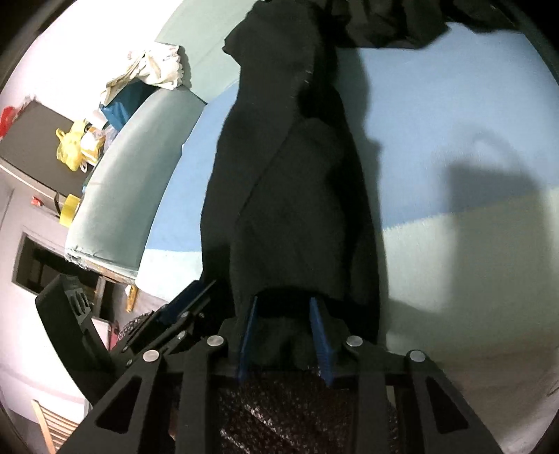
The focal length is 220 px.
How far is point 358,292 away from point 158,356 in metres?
0.107

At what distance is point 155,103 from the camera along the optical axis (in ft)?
1.673

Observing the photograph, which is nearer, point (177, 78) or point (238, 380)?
point (238, 380)

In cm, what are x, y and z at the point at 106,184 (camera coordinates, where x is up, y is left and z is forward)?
(14.7, 44.1, 39.9)

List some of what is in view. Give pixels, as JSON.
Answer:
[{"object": "black garment", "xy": [290, 196]}, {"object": "yellow bag", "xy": [72, 147]}, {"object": "dark cabinet", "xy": [28, 143]}]

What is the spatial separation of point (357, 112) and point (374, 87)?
4.9cm

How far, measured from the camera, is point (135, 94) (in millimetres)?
494

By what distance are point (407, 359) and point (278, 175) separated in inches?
4.95

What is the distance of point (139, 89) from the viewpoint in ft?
1.641

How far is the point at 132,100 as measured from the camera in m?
0.495

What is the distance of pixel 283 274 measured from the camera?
0.414ft

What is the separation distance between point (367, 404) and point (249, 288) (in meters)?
0.095

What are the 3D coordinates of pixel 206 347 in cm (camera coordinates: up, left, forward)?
(-3.9, 2.8, 7.0)

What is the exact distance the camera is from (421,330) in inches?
4.07

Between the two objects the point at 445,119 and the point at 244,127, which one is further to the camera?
the point at 244,127

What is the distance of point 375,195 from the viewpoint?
0.151 meters

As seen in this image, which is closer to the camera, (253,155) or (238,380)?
(238,380)

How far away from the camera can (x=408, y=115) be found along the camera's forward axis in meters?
0.148
